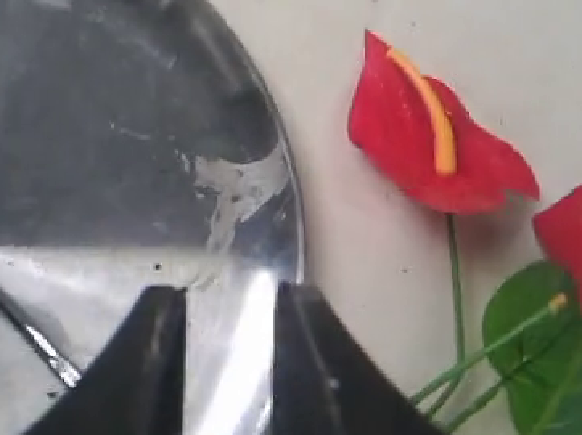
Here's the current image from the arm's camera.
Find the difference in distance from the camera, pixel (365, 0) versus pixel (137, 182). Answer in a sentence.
The depth offset of pixel (365, 0) relative to pixel (137, 182) is 48 mm.
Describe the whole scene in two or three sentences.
A large, shiny round metal plate fills much of the left side, resting on a pale surface. To the right are red flowers with green stems and a green leaf. Dark gripper fingers reach in from the bottom edge.
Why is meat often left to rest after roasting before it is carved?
Resting helps the meat hold on to its juices when it is cut.
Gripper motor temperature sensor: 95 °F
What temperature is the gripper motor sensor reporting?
95 °F
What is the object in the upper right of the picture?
A red anthurium-like flower
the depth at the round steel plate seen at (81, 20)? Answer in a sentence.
In this image, the depth of the round steel plate seen at (81, 20) is roughly 294 mm.
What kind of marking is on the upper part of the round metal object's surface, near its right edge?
An irregular pale patch
